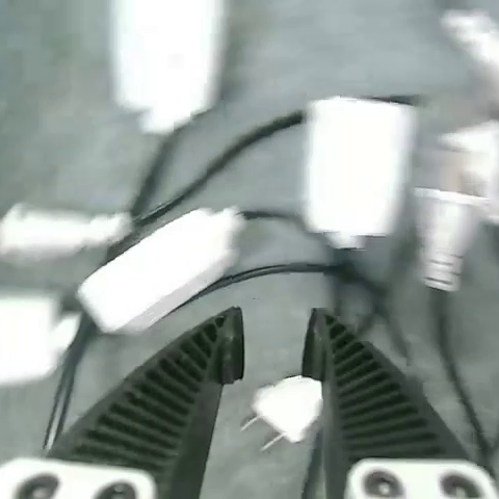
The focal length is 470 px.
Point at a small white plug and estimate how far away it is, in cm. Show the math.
Pixel: (29, 234)
Edges: (60, 256), (64, 211)
Apparent size = sqrt((64 - 60)**2 + (256 - 211)**2) = 45 px
Actual size ~ 1.7 cm
Distance from the camera = focal length * actual size / apparent size = 470 * 1.7 / 45 = 17.8 cm
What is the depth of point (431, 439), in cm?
8.5
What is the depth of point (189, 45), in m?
0.18
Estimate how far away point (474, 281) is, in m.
0.20
